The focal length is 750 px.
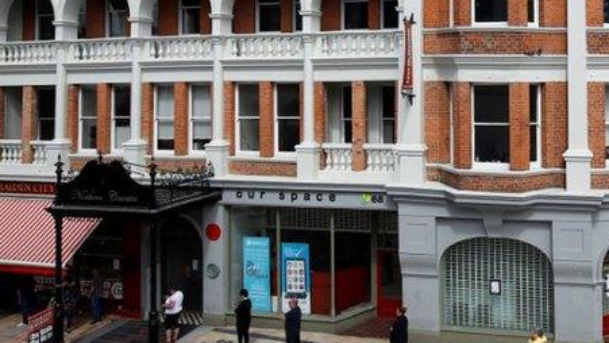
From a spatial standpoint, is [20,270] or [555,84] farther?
[20,270]

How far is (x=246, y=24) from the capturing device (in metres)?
24.4

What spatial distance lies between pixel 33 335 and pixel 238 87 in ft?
28.4

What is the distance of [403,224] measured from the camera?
20519mm

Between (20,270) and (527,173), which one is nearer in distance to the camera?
(527,173)

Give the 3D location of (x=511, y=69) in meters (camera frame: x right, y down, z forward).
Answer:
(5.37, -2.64, 18.85)

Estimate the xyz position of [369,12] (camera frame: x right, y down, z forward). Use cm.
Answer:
(199, -490, 2278)

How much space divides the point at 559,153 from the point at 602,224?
215cm

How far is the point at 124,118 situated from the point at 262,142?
207 inches

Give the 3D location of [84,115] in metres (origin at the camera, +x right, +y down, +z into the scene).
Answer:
(-7.19, -1.94, 26.27)

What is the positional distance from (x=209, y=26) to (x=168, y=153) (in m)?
4.39

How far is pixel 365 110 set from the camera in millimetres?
21797

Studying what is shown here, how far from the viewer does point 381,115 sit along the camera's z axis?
22453 mm

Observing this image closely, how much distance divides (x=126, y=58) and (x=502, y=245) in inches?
523

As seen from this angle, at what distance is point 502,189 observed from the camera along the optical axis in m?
18.9

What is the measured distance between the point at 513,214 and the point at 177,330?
395 inches

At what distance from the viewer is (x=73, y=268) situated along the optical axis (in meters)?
25.2

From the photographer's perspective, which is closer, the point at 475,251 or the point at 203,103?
the point at 475,251

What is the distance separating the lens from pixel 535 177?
18.7 meters

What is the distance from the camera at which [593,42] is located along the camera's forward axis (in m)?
18.6

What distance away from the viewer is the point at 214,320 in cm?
2331
